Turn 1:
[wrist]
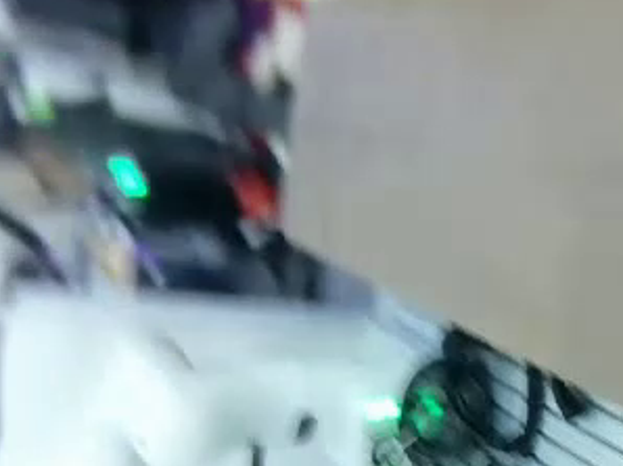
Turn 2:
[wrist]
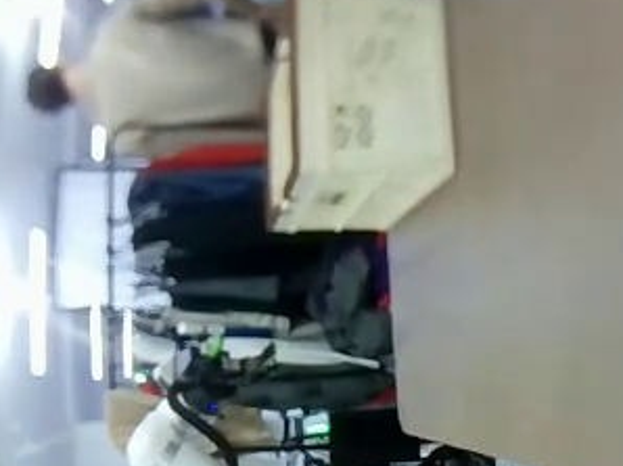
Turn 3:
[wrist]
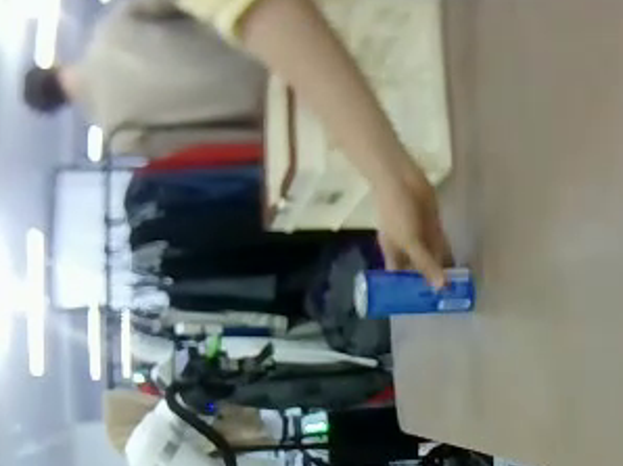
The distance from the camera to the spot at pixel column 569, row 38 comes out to 0.627 m.
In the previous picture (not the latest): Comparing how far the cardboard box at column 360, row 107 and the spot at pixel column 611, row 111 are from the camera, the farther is the cardboard box at column 360, row 107.
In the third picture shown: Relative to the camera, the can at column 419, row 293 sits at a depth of 0.877 m.
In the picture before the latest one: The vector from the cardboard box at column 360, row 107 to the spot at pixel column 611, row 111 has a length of 0.426 m.
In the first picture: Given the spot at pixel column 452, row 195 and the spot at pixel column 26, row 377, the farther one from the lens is the spot at pixel column 26, row 377.
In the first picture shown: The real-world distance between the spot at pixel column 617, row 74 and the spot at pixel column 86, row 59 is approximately 1.547 m.
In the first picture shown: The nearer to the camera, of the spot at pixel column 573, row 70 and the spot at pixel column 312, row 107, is the spot at pixel column 573, row 70.
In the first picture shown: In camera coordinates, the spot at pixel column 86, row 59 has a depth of 1.832 m.
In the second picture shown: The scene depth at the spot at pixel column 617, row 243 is 0.556 m.
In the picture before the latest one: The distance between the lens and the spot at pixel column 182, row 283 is 2.135 m.
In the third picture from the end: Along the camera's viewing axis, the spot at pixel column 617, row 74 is 0.546 m out.
